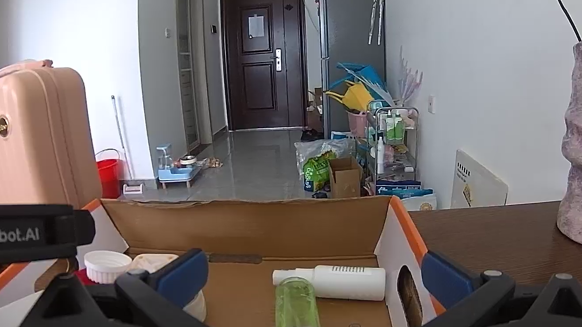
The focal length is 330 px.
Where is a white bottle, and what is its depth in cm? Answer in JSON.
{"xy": [337, 282], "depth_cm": 25.6}
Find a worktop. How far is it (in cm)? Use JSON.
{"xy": [536, 262], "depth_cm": 28.9}
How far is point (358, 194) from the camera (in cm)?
208.7
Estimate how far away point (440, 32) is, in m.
1.366
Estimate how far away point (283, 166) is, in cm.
311.3
